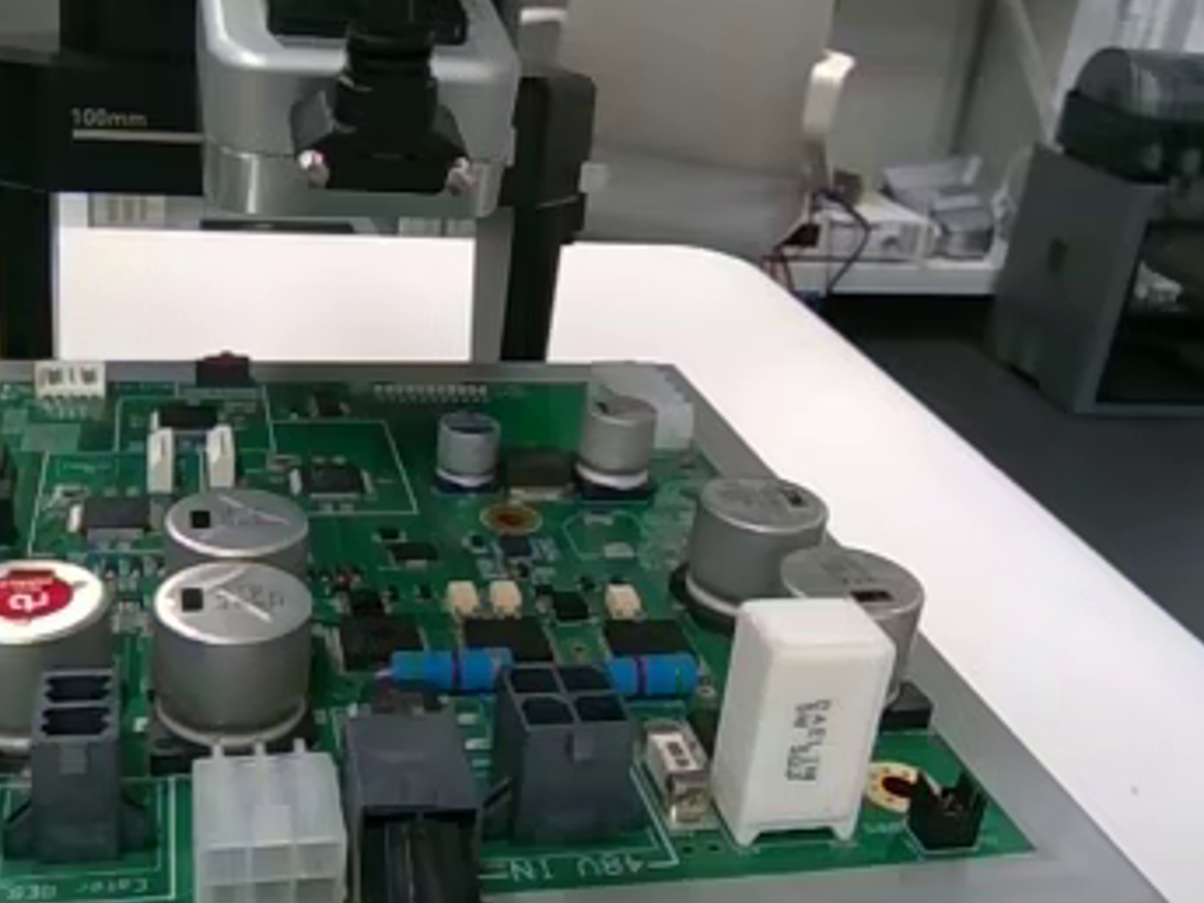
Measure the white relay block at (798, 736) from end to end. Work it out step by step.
Actual size ≈ 2.5 cm
Edges: (783, 831), (822, 600)
Size in pixels = sqrt((822 - 783)^2 + (831 - 600)^2) = 234 px
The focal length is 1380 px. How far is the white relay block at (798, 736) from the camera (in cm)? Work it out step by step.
Depth = focal length * actual size / size in pixels = 1380 * 2.5 / 234 = 14.7 cm
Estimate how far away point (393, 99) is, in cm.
15.6
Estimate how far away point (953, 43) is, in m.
3.204
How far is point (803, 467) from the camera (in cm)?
61.9
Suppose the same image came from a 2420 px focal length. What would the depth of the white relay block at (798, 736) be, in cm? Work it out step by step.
Depth = focal length * actual size / size in pixels = 2420 * 2.5 / 234 = 25.9 cm
